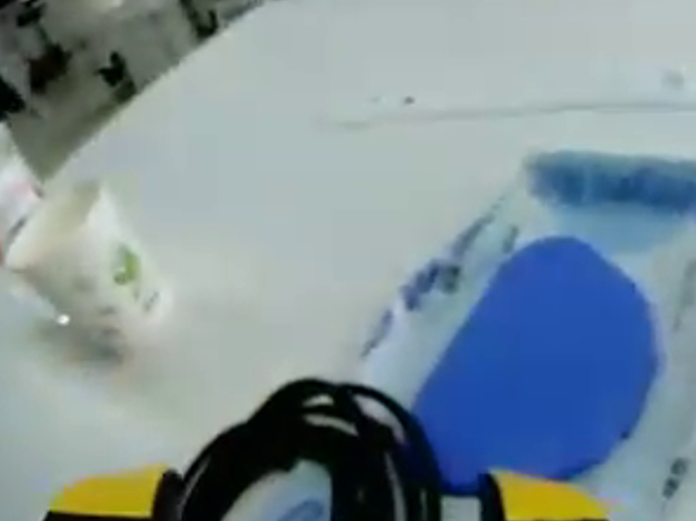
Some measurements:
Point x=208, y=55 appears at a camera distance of 29.7 inches.
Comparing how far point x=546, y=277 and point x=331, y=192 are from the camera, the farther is point x=331, y=192.
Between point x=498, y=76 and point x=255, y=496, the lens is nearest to point x=255, y=496.
